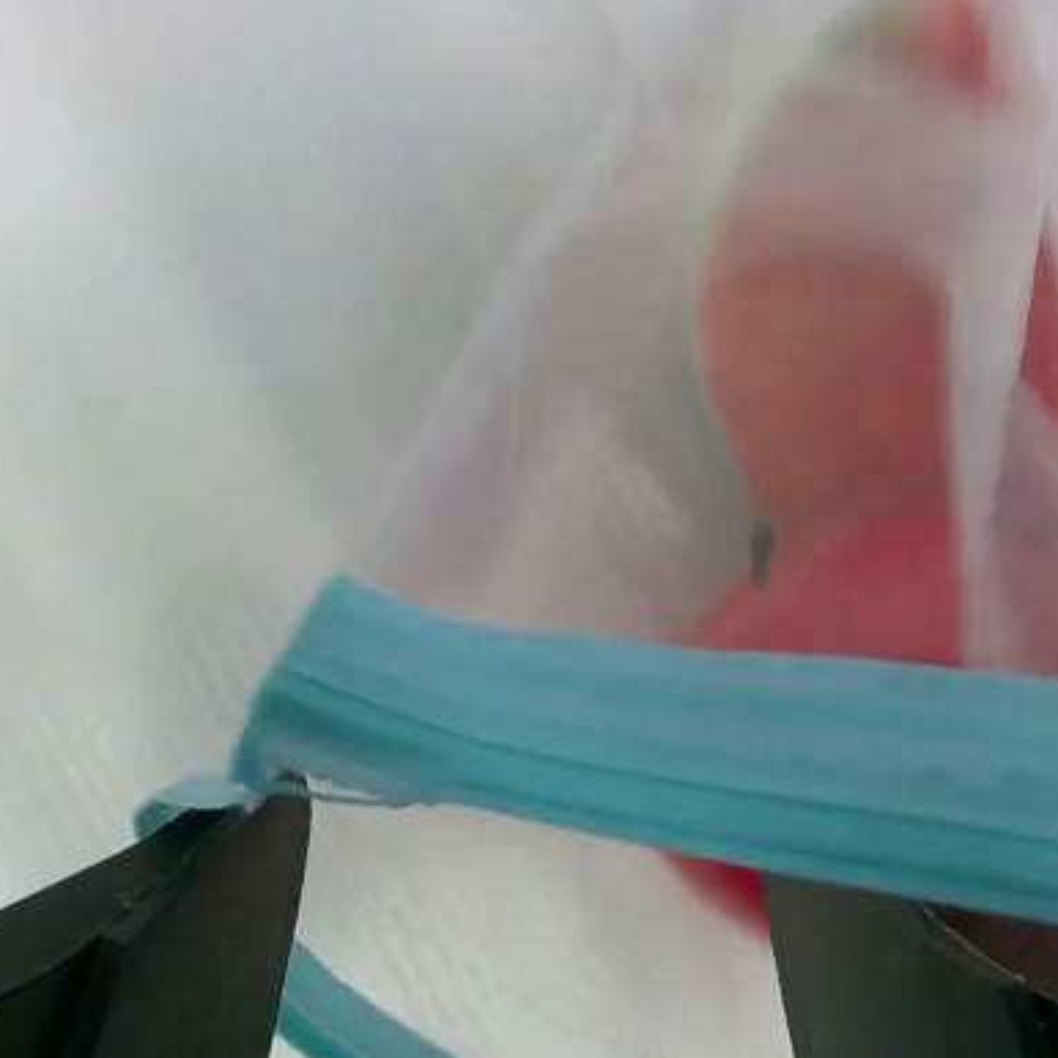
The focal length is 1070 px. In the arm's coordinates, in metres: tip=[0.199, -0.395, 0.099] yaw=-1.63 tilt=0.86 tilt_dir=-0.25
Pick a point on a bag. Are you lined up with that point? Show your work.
Bag: pixel (760, 568)
Going straight down, the gripper lands at: (450, 727)
Error right in the image ≈ 0.067 m
Error up in the image ≈ 0.034 m
Image right, in the arm's axes = (cos(yaw), sin(yaw)) = (cos(-1.63), sin(-1.63)) = (-0.059, -0.998)
Image up, in the arm's axes = (-sin(yaw), cos(yaw)) = (0.998, -0.059)
Move = error right × image right + error up × image up = 0.067 × (-0.059, -0.998) + 0.034 × (0.998, -0.059) = (0.030, -0.069) m
Goal = tip + move = (0.199, -0.395) + (0.030, -0.069) = (0.229, -0.464) m
Length of the move = √(0.030² + (-0.069)²) = 0.075 m
Lined up (within 0.02 m)? 0.075 ≥ 0.02, so no
